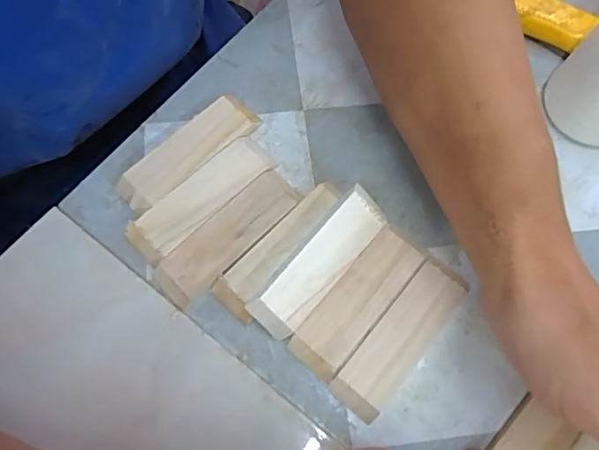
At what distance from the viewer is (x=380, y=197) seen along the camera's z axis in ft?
1.040

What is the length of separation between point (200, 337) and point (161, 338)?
0.071ft

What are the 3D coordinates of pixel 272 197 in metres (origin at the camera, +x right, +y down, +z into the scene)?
(-0.016, -0.017, 0.308)

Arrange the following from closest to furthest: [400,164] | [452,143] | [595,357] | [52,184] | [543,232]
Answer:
1. [595,357]
2. [543,232]
3. [452,143]
4. [400,164]
5. [52,184]

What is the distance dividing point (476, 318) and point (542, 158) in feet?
0.332

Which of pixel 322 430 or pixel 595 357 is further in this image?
pixel 322 430

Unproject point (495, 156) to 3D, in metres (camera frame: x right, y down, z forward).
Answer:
(0.093, -0.033, 0.242)

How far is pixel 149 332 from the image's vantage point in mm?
284

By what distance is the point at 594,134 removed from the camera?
325mm

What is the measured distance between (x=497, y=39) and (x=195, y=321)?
218 millimetres

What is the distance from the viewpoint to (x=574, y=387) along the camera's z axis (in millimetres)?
199

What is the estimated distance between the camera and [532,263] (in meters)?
0.225

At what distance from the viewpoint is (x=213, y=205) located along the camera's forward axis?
30.6cm

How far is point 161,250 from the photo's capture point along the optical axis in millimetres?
296

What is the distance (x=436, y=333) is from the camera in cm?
28.6

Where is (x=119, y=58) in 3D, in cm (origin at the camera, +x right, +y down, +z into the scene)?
(-10.1, -9.3, 28.4)

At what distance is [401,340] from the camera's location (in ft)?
0.926

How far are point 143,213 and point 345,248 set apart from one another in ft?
0.399

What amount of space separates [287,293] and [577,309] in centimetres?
14.0

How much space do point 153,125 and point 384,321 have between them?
194 millimetres

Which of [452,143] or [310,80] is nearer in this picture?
[452,143]

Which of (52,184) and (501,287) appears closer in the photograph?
(501,287)

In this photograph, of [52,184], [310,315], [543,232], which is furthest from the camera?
[52,184]
